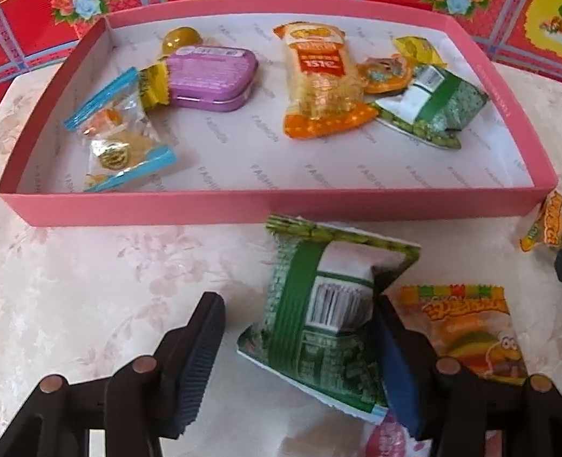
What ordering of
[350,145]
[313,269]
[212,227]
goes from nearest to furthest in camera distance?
[313,269] → [212,227] → [350,145]

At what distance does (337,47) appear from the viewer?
0.570 ft

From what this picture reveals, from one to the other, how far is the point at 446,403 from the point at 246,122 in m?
0.157

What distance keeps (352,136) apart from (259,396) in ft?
0.436

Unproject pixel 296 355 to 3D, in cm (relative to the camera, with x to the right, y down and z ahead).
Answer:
(0.4, 3.7, 9.1)

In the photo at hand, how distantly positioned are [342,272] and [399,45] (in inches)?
7.71

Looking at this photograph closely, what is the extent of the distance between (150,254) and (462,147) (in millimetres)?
177

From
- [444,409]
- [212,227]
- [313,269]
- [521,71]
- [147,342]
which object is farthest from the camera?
[521,71]

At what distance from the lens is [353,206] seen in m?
0.128

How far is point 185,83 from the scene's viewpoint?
162 mm

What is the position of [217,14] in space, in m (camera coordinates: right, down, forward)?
(-0.048, -0.155, 0.202)

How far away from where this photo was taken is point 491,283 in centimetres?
13.2

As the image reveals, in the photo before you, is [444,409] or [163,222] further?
[163,222]

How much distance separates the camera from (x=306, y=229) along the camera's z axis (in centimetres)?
11.8

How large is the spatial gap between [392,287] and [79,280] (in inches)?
5.43

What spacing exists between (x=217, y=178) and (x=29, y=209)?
0.096 m

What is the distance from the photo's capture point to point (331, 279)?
0.094 m

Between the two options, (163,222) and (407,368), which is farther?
(163,222)

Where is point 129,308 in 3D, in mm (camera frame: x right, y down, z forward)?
(-63, 33, 125)

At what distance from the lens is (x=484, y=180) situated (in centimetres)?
15.9

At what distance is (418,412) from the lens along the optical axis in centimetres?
6.3

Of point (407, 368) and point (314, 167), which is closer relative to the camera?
point (407, 368)

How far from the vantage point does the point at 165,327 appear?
0.400 ft
